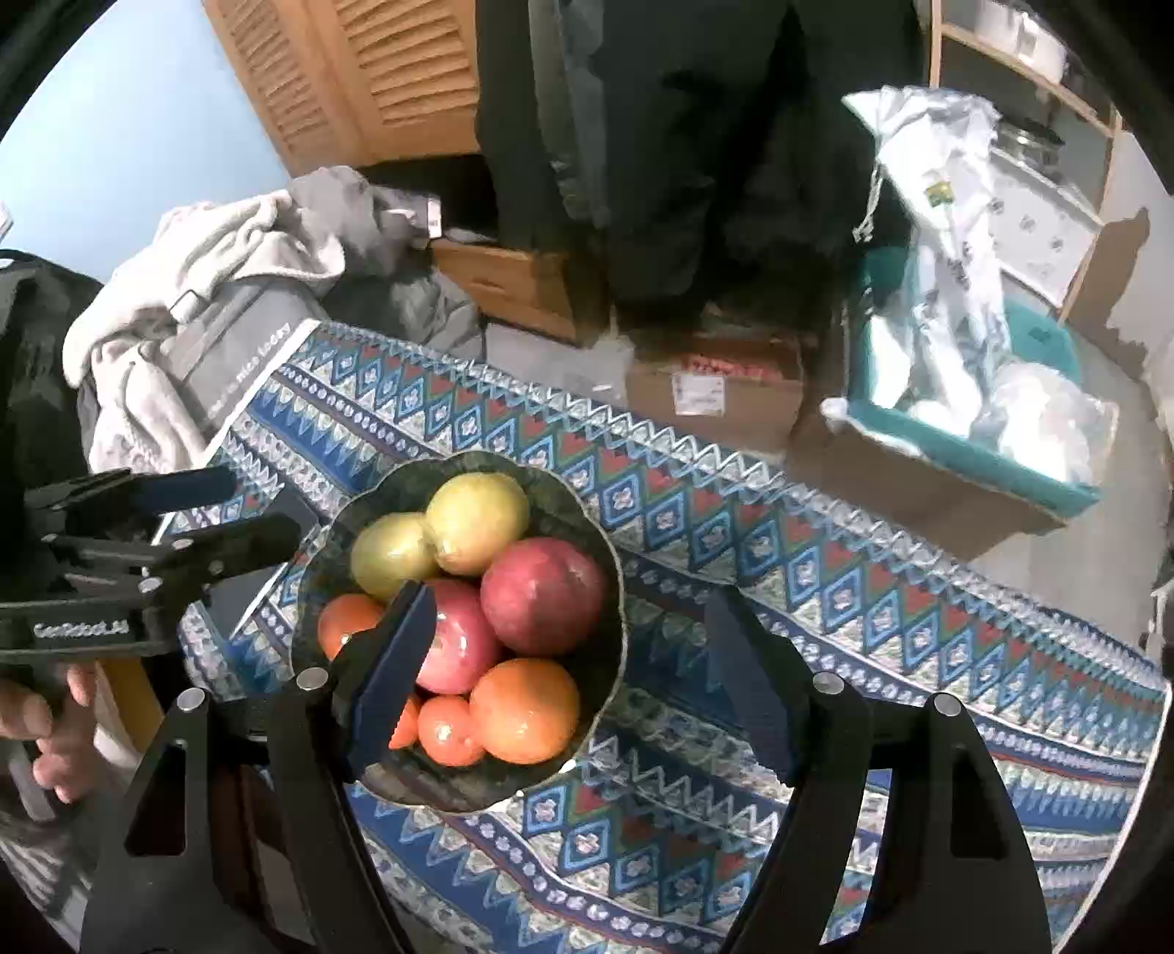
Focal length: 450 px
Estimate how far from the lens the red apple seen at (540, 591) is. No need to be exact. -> 23 cm
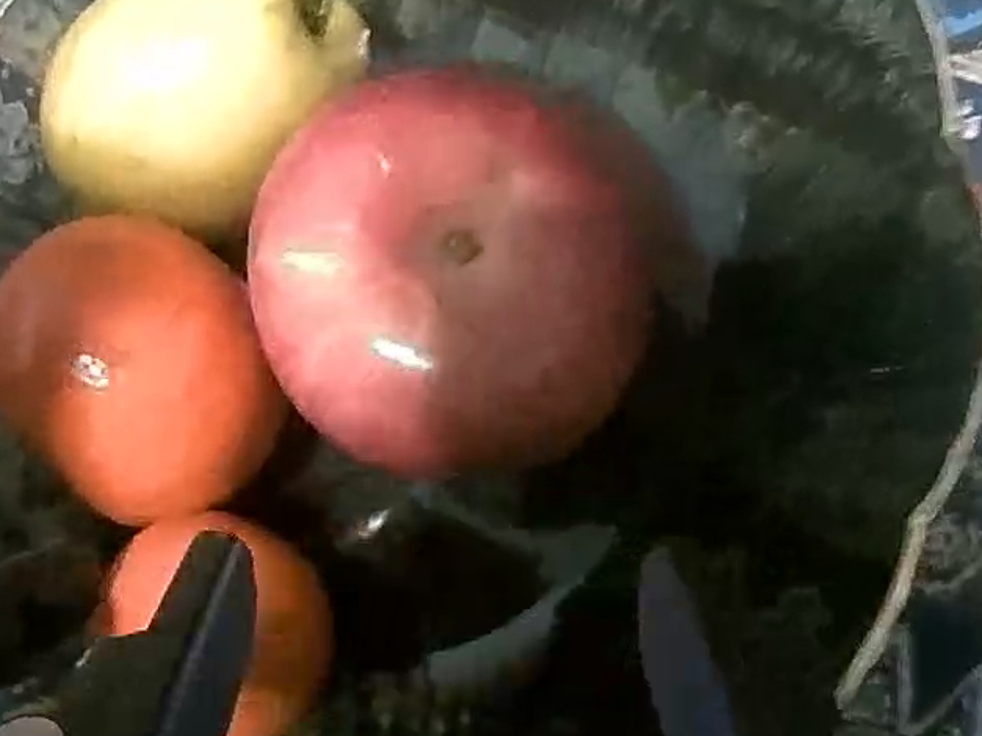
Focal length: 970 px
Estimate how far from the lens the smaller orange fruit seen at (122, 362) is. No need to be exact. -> 17 cm
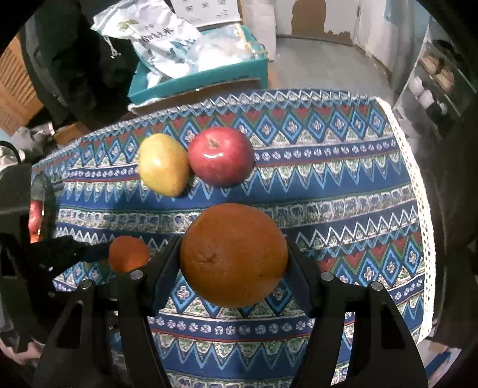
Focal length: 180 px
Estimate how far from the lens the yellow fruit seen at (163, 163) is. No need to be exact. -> 19 cm
